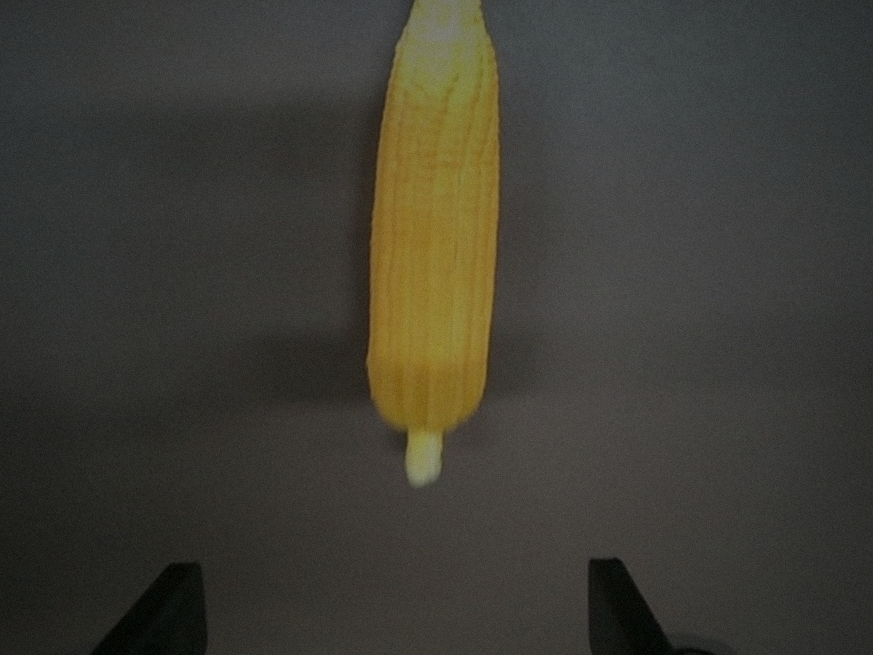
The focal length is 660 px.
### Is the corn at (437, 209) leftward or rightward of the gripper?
right

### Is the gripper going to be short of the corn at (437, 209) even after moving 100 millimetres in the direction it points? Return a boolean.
false

